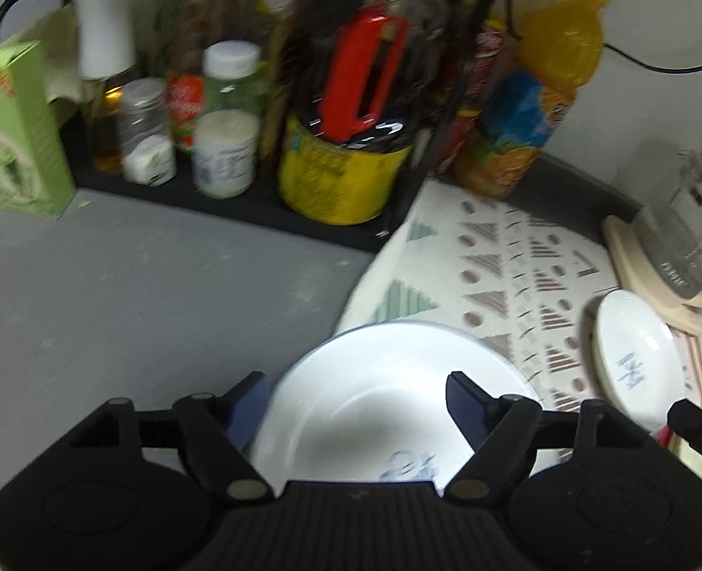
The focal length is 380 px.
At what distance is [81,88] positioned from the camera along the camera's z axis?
22.8cm

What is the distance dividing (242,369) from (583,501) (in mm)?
231

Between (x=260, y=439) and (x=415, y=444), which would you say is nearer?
(x=260, y=439)

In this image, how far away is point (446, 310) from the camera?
0.31 meters

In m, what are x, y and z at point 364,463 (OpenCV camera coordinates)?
(0.008, 0.113, 0.222)

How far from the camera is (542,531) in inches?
1.78

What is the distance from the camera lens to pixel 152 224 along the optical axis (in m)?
0.29

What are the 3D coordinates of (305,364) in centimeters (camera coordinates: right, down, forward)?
(-2.7, 4.7, 22.4)

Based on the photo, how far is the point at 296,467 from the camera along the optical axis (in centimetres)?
20.3

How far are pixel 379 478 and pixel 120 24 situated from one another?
376 millimetres

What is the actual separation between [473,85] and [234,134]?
0.771 ft

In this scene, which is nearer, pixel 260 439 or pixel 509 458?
pixel 509 458

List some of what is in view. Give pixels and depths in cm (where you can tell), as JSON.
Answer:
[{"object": "big white plate", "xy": [378, 397], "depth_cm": 24.4}, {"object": "patterned cloth", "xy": [516, 274], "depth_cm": 35.9}, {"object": "green carton", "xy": [10, 136]}, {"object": "yellow tin", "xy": [337, 187], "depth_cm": 27.2}]

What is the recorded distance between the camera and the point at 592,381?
12.20 inches

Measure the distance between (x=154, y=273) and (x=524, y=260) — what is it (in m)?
0.35

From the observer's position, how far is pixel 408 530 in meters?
0.05

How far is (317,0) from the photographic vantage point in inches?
6.35

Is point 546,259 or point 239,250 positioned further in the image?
point 546,259
